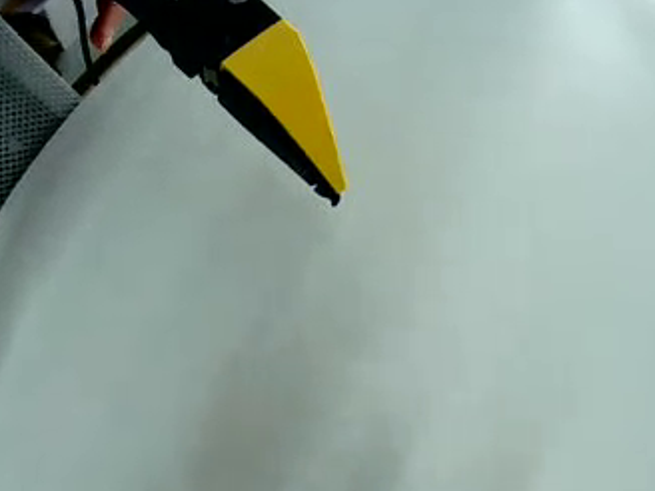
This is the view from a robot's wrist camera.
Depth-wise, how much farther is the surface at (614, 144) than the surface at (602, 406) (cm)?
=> Approximately 5.1cm
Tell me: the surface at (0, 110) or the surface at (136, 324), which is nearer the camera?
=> The surface at (136, 324)
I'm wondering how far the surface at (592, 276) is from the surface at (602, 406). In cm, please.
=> Approximately 5.2cm
